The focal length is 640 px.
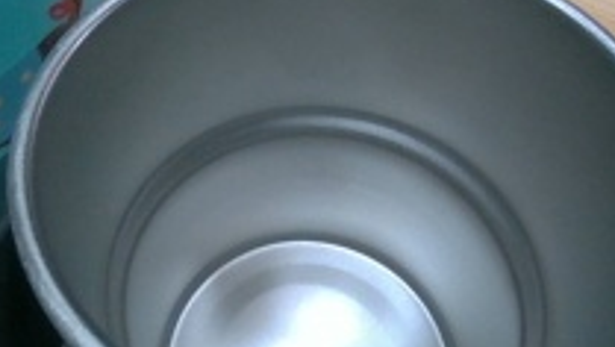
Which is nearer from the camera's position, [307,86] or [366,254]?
[307,86]

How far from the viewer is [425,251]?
0.12 m

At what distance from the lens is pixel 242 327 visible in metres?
0.12

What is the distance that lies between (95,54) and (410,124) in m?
0.06

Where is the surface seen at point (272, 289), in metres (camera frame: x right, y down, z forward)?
(-0.007, 0.023, 0.129)

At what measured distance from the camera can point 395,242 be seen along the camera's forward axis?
5.04 inches

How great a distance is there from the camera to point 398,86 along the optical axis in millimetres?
106

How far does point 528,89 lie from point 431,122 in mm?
19

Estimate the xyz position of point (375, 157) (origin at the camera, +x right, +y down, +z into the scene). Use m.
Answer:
(0.012, -0.003, 0.118)

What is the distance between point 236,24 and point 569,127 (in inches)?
1.95

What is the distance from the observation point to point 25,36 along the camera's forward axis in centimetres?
10.1

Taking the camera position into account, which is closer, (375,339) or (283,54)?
(283,54)

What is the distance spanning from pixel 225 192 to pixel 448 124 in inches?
1.64

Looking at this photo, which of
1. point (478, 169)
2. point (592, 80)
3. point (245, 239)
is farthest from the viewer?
point (245, 239)

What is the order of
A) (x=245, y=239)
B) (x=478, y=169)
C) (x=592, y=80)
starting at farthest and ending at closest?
(x=245, y=239), (x=478, y=169), (x=592, y=80)

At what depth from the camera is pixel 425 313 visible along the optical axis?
12.7cm

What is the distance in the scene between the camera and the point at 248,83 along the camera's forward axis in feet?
0.34

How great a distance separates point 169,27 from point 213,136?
2.4cm

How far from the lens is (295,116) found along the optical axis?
0.11 metres

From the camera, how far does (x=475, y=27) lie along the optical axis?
0.09m

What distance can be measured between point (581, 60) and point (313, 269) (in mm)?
67

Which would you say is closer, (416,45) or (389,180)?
(416,45)

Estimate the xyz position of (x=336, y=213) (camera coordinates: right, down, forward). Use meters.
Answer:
(0.006, 0.008, 0.128)
